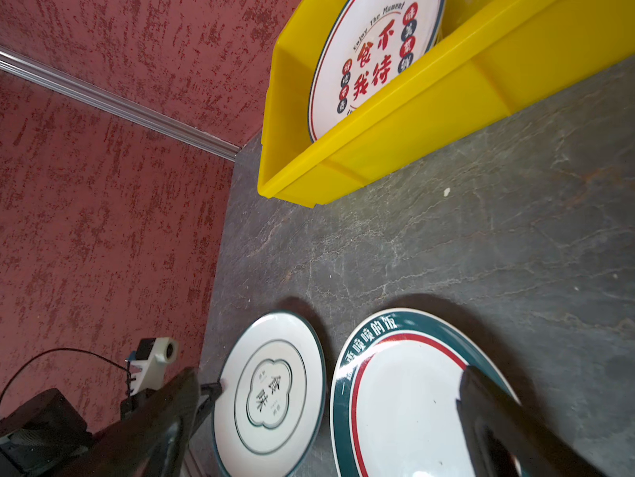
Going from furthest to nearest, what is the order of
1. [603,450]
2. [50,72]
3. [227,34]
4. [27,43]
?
[50,72], [27,43], [227,34], [603,450]

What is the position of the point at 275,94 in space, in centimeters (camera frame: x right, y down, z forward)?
(-6.0, -19.3, 38.0)

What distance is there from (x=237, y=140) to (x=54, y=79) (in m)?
0.413

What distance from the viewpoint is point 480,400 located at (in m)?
0.081

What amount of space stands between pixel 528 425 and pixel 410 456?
0.188 m

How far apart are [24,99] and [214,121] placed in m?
0.389

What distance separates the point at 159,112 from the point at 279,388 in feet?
2.357

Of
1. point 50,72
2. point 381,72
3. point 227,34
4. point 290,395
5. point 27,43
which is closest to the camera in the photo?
point 381,72

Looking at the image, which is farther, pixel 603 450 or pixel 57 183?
pixel 57 183

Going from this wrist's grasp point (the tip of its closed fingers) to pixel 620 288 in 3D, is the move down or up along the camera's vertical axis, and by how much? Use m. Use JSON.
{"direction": "up", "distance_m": 0.023}

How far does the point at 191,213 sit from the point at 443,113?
2.429ft

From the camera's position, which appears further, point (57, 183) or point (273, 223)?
point (57, 183)

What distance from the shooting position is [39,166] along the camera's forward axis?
598 mm

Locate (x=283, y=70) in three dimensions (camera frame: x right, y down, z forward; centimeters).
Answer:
(-5.0, -23.5, 39.7)

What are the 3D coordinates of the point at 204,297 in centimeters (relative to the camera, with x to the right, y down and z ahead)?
(-32.3, 15.5, 77.3)

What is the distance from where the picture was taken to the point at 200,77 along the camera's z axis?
0.584m

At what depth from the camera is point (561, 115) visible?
0.179 m

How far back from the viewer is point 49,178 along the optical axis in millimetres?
606

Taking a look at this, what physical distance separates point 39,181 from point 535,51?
0.860 meters

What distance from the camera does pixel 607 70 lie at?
0.164m

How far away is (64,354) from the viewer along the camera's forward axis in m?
0.590

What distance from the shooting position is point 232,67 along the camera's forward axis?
0.548 metres

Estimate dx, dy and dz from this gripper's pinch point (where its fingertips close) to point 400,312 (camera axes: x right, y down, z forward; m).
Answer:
(0.070, 0.011, 0.138)

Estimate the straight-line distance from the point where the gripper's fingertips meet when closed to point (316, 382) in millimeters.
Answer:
247

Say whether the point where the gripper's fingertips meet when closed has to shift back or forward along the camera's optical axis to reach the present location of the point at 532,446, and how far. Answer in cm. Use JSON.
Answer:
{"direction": "back", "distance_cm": 3.1}

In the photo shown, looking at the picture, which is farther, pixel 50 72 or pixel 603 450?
pixel 50 72

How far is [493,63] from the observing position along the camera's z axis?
15.6 centimetres
